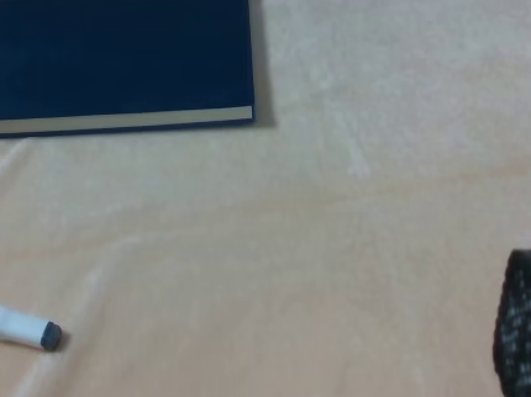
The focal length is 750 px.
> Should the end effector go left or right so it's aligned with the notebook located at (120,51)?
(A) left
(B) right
(A)
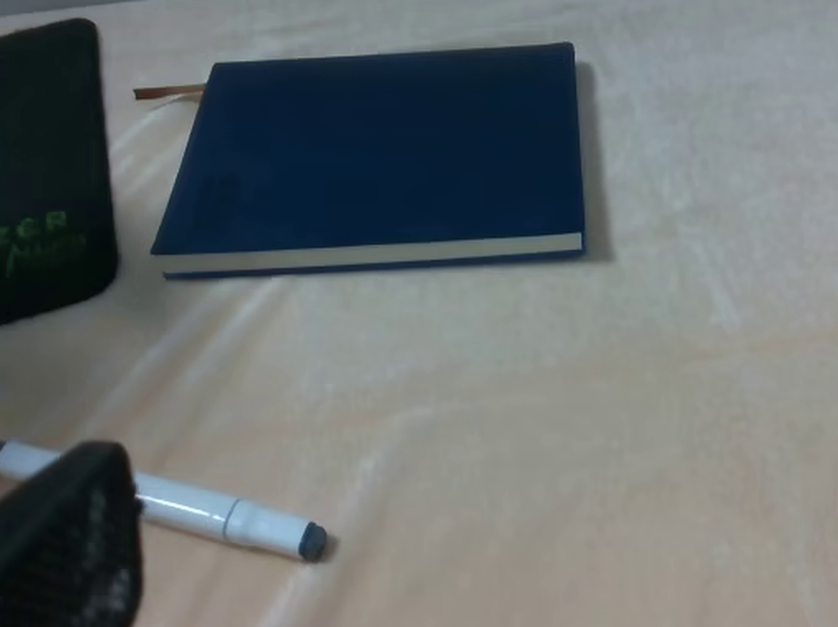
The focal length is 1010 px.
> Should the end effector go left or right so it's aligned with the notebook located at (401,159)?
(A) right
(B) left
(B)
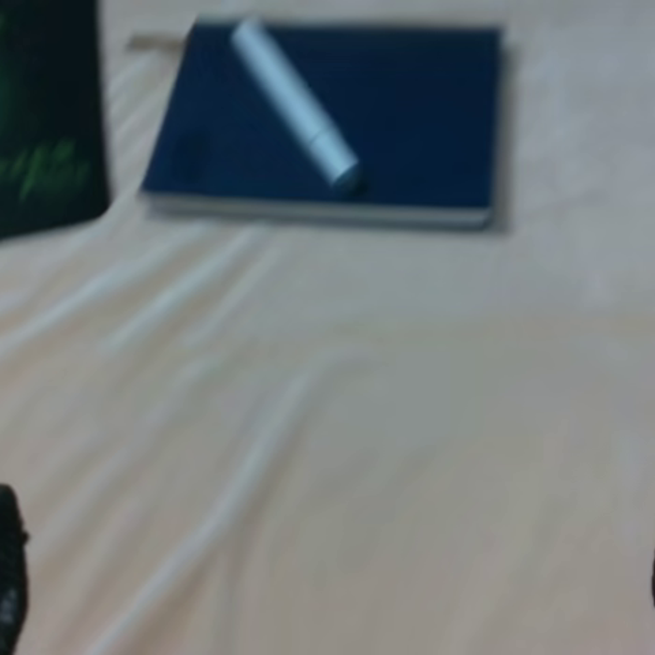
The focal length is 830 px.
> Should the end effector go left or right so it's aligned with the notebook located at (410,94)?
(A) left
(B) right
(B)
